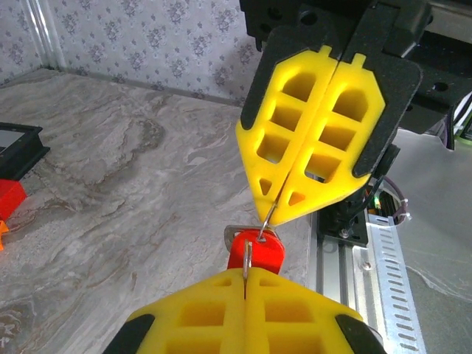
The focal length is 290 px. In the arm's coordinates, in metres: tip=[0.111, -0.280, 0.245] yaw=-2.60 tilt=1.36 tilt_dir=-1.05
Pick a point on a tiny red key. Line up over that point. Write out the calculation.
Tiny red key: at (269, 251)
Going straight down, the gripper lands at: (243, 286)
Gap right in the picture ≈ 0.011 m
Gap up in the picture ≈ 0.020 m
Picture right, in the arm's axes = (cos(yaw), sin(yaw)) = (cos(-2.60), sin(-2.60)) = (-0.857, -0.516)
Picture up, in the arm's axes = (-sin(yaw), cos(yaw)) = (0.516, -0.857)
Move = gap right × picture right + gap up × picture up = 0.011 × (-0.857, -0.516) + 0.020 × (0.516, -0.857) = (0.001, -0.023) m
Target = tip + move = (0.111, -0.280) + (0.001, -0.023) = (0.112, -0.303) m
Length of the move = √(0.001² + (-0.023)²) = 0.023 m
Lined up before the move (within 0.02 m)? 0.023 ≥ 0.02, so no
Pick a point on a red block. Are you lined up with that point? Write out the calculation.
Red block: at (12, 192)
Going straight down, the gripper lands at: (243, 286)
Gap right in the picture ≈ -0.290 m
Gap up in the picture ≈ 0.232 m
Picture right, in the arm's axes = (cos(yaw), sin(yaw)) = (cos(-2.60), sin(-2.60)) = (-0.857, -0.516)
Picture up, in the arm's axes = (-sin(yaw), cos(yaw)) = (0.516, -0.857)
Move = gap right × picture right + gap up × picture up = -0.290 × (-0.857, -0.516) + 0.232 × (0.516, -0.857) = (0.368, -0.049) m
Target = tip + move = (0.111, -0.280) + (0.368, -0.049) = (0.479, -0.329) m
Length of the move = √(0.368² + (-0.049)²) = 0.371 m
Lined up (within 0.02 m)? 0.371 ≥ 0.02, so no
